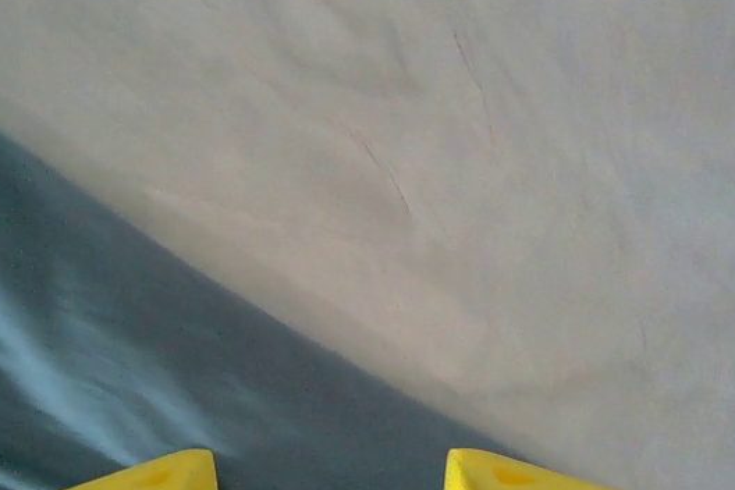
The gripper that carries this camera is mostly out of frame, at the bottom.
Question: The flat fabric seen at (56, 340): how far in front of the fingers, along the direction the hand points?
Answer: Approx. 0.090 metres.

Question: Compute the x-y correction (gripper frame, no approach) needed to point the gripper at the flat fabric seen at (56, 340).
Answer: Go 0.093 metres left and 0.031 metres down.

